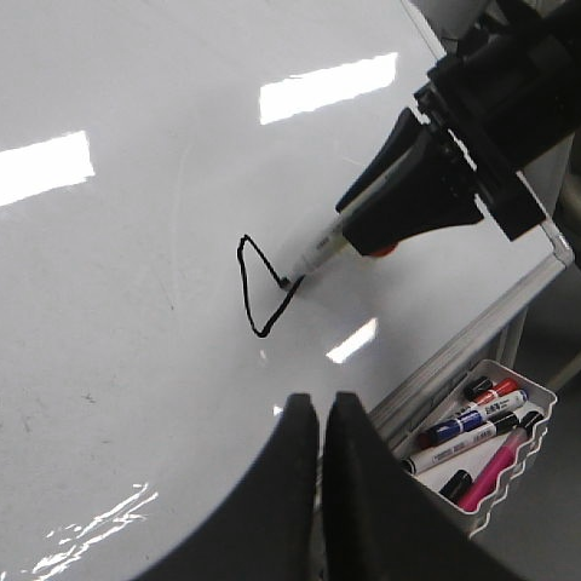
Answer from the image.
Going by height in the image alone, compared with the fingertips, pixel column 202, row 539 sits lower.
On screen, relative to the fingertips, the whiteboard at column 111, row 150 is higher.
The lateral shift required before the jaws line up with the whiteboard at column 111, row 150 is 106 millimeters left.
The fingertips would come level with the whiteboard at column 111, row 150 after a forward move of 215 millimeters.
